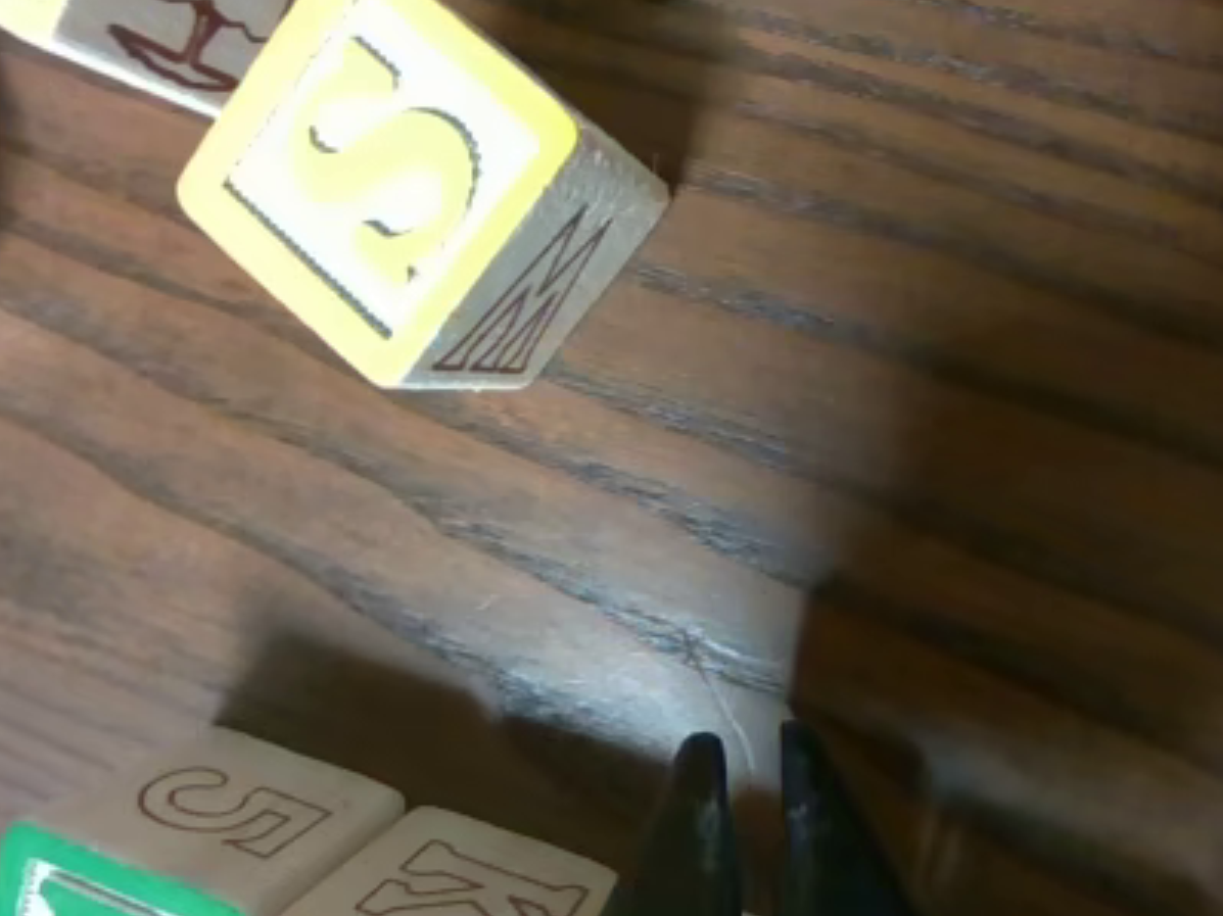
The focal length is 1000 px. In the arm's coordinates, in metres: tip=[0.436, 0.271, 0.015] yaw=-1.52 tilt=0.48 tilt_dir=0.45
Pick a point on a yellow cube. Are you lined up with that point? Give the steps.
Yellow cube: pixel (412, 194)
Where the gripper would land: (760, 758)
Gap right in the picture ≈ -0.025 m
Gap up in the picture ≈ 0.058 m
Picture right, in the arm's axes = (cos(yaw), sin(yaw)) = (cos(-1.52), sin(-1.52)) = (0.051, -0.999)
Picture up, in the arm's axes = (-sin(yaw), cos(yaw)) = (0.999, 0.051)
Move = gap right * picture right + gap up * picture up = -0.025 * (0.051, -0.999) + 0.058 * (0.999, 0.051) = (0.057, 0.028) m
Target = tip + move = (0.436, 0.271) + (0.057, 0.028) = (0.493, 0.299) m
Distance to move = sqrt(0.057^2 + 0.028^2) = 0.064 m
Lined up (within 0.02 m)? 0.064 >= 0.02, so no
